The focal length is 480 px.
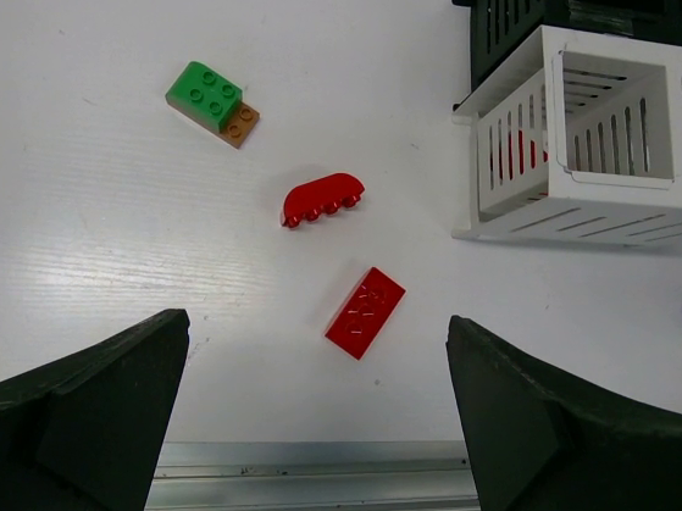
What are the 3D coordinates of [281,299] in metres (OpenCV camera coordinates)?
(-0.045, 0.033, 0.362)

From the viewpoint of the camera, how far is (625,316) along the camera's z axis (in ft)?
1.385

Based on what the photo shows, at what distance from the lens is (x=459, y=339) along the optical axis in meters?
0.135

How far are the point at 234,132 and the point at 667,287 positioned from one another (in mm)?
404

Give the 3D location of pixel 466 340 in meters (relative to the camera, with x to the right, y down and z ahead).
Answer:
(0.033, 0.023, 0.126)

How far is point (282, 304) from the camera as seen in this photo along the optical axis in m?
0.362

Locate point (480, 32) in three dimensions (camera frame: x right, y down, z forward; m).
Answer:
(0.113, -0.181, 0.393)

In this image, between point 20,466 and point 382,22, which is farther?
point 382,22

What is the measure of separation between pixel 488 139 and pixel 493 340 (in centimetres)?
28.4

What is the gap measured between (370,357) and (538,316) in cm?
15.1

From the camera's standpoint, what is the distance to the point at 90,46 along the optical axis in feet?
1.172

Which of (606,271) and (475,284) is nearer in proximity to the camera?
(475,284)

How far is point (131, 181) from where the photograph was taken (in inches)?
13.80

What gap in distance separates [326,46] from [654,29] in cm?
23.0

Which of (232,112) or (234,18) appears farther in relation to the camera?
(234,18)

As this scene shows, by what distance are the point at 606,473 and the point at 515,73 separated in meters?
0.319

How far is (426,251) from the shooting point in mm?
391

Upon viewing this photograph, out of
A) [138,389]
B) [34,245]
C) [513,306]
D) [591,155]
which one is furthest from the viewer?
[513,306]

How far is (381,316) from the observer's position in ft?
1.160

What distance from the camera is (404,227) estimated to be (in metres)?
0.390

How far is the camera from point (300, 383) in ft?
1.171

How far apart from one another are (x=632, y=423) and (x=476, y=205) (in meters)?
0.338

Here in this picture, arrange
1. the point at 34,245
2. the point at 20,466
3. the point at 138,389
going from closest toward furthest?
the point at 20,466 → the point at 138,389 → the point at 34,245
